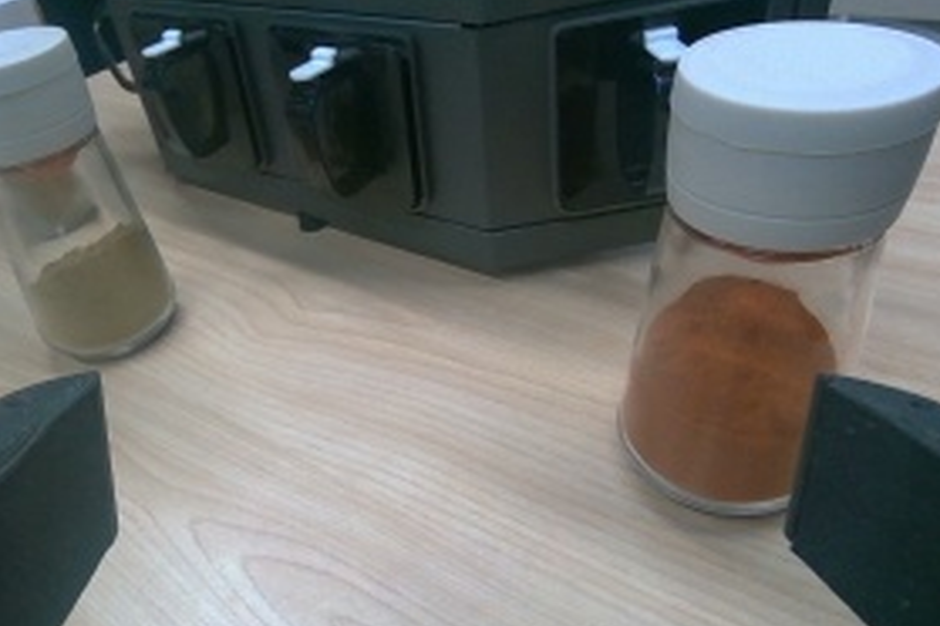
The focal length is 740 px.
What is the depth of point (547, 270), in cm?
39.9
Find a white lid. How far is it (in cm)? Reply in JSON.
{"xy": [5, 85], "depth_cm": 27.8}
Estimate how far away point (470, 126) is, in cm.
33.0
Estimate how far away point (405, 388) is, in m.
0.339
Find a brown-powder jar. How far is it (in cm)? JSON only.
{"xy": [806, 99], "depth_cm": 16.7}
